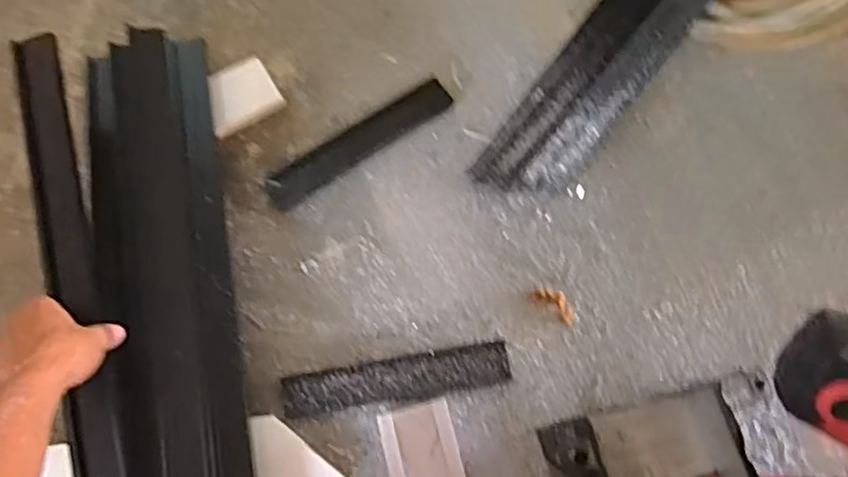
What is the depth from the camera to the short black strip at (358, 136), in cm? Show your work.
Edge pixels: (269, 199), (445, 87)
Real span parallel to the image plane ≈ 26.0 cm
Span in the image = √((445 − 269)² + (199 − 87)²) = 209 px
Focal length ≈ 650 px
Depth = focal length × real span ÷ span in the image = 650 × 26.0 ÷ 209 = 80.9 cm
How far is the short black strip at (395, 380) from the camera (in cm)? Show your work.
Edge pixels: (280, 400), (510, 362)
Real span parallel to the image plane ≈ 25.7 cm
Span in the image = √((510 − 280)² + (400 − 362)²) = 233 px
Depth = focal length × real span ÷ span in the image = 650 × 25.7 ÷ 233 = 71.7 cm
